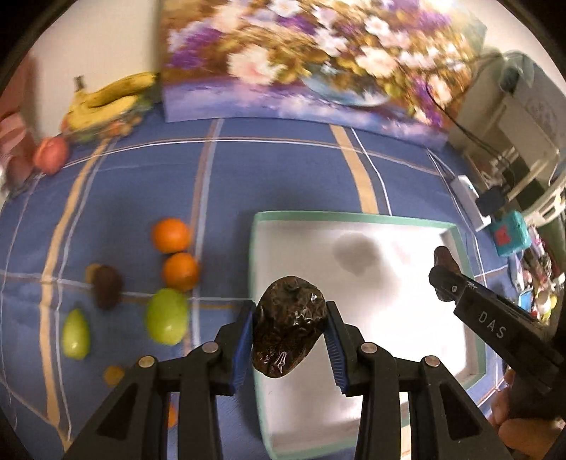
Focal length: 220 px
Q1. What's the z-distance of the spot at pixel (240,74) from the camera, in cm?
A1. 25.1 cm from the camera.

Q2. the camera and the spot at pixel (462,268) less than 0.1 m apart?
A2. no

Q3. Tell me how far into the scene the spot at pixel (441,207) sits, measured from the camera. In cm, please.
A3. It's roughly 30.9 cm from the lens.

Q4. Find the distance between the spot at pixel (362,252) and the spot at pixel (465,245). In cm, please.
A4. I'd say 22.8 cm.

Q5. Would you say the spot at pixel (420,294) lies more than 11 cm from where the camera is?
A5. yes

